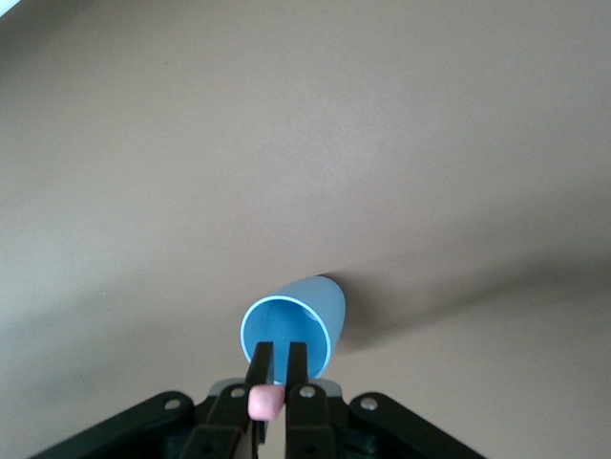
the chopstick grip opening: 1.1cm.
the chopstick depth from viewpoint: 11.4cm.
